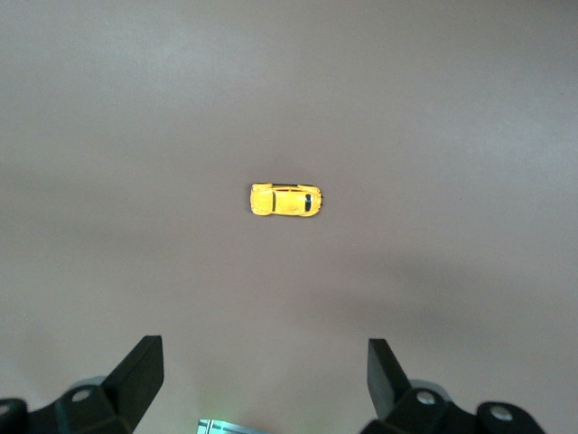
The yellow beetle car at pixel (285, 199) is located 35.4 cm from the end effector's fingertips.
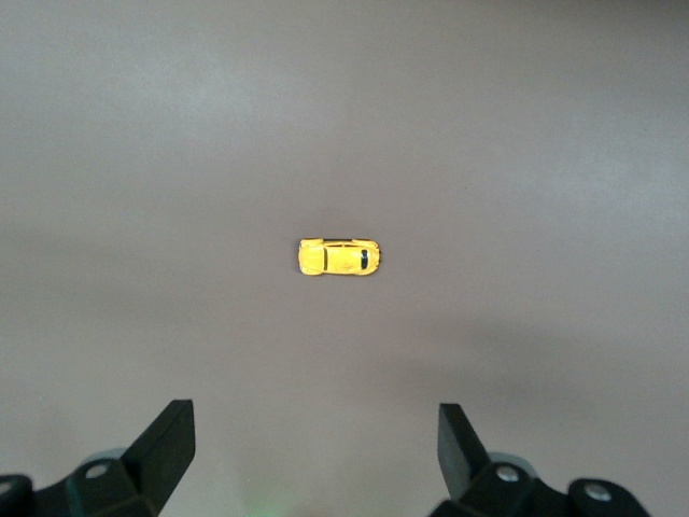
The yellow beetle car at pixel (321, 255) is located 37.9 cm from the end effector's fingertips.
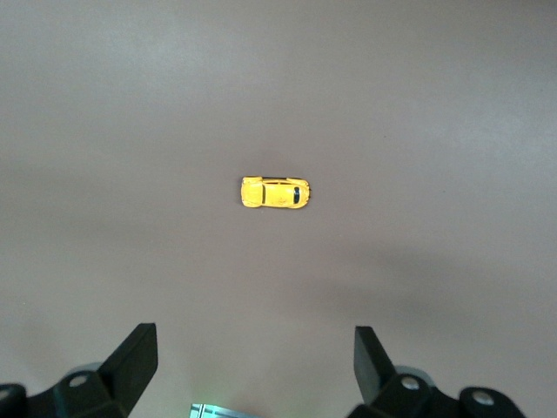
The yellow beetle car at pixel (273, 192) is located 35.4 cm from the end effector's fingertips.
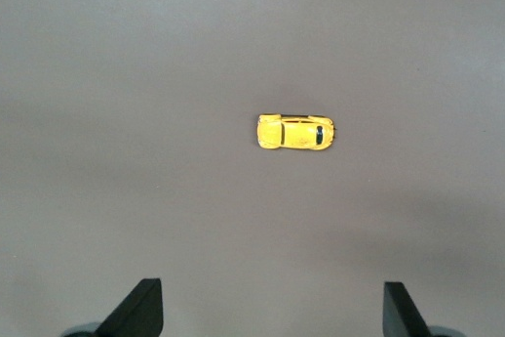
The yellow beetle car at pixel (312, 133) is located 35.5 cm from the end effector's fingertips.
